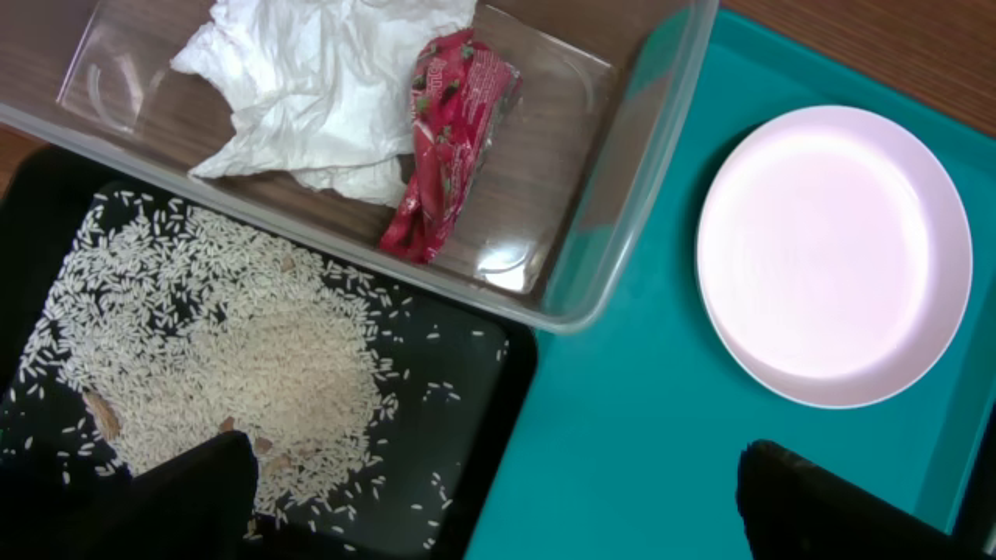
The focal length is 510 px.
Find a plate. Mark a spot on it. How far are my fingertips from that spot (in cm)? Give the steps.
Where the fingertips would meet: at (495, 460), depth: about 9.5 cm
Plate: at (834, 255), depth: about 32.7 cm
Forward = object depth - fingertip depth = 32.7 - 9.5 = 23.2 cm
Right of the fingertips: about 21.9 cm
Down from the fingertips: about -5.0 cm
Straight-line distance = sqrt(forward^2 + right^2 + down^2) = sqrt(23.2^2 + 21.9^2 + (-5.0)^2) = 32.3 cm
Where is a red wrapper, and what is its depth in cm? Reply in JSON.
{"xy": [464, 84], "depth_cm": 26.1}
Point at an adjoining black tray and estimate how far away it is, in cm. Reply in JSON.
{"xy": [447, 434], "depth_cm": 29.9}
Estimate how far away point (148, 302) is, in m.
0.280
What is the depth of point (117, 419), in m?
0.278
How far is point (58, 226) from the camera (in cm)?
27.5
